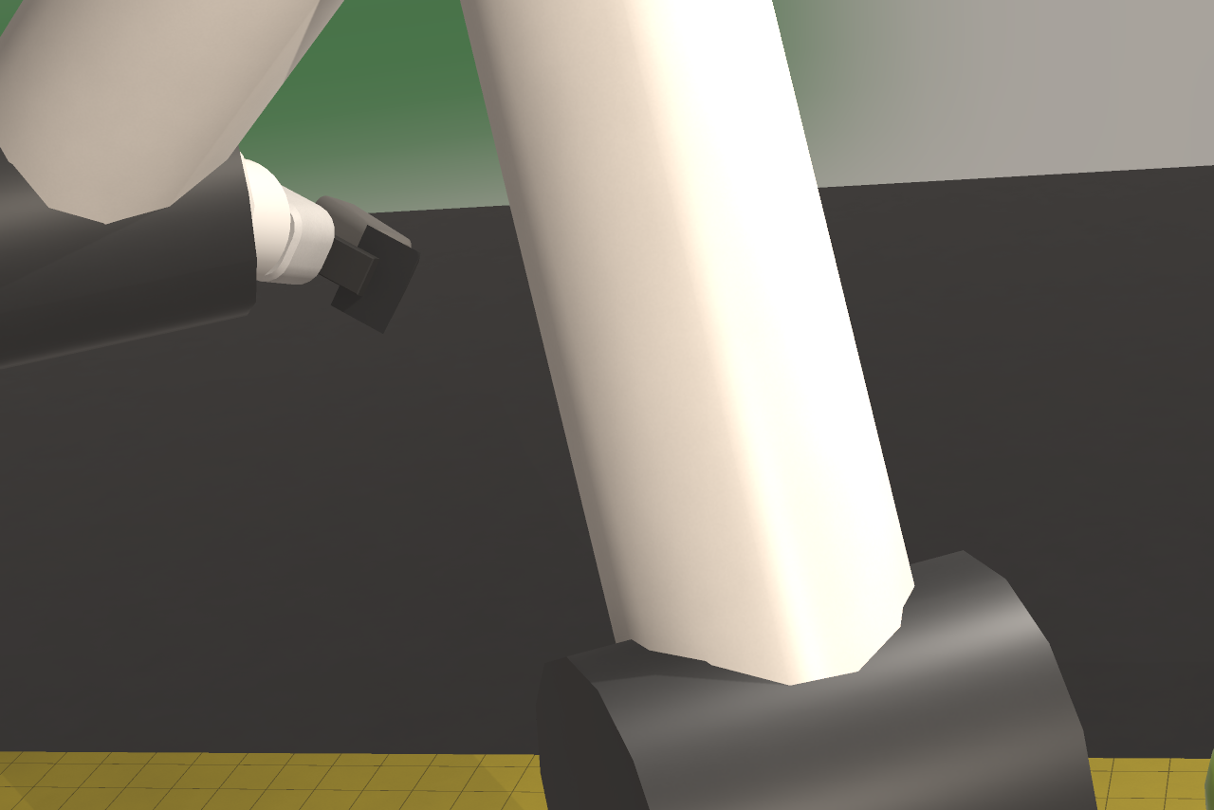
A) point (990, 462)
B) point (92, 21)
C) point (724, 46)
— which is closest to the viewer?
point (724, 46)

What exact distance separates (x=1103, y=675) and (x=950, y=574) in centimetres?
256.5

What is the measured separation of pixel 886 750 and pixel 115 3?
1.048ft

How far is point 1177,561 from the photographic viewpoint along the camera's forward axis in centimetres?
347.7

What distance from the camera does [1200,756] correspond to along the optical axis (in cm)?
295.3

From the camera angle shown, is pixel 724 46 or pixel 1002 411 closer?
pixel 724 46

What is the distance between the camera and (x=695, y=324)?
2.127 ft

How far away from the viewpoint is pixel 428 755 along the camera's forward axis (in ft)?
3.866

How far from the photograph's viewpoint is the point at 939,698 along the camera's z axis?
649 millimetres

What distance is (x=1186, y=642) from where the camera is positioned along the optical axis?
3.239 meters

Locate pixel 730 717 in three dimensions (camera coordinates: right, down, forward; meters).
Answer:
(0.030, 0.077, 0.639)

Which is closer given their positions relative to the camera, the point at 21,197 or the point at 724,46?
the point at 724,46

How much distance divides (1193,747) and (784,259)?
95.96 inches

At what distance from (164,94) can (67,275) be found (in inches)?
3.04

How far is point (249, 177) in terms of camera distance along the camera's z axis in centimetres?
95.8

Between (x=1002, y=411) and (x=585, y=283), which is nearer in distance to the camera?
(x=585, y=283)

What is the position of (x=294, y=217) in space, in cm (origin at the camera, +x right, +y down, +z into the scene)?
(-11.8, -7.1, 98.2)

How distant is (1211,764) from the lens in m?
0.968

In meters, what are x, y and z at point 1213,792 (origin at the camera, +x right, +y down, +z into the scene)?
(0.224, 0.143, 0.962)

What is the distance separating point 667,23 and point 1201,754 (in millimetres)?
2449

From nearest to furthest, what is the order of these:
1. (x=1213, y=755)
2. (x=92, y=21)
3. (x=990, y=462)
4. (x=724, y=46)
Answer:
(x=724, y=46) < (x=92, y=21) < (x=1213, y=755) < (x=990, y=462)

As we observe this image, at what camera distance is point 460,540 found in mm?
3886
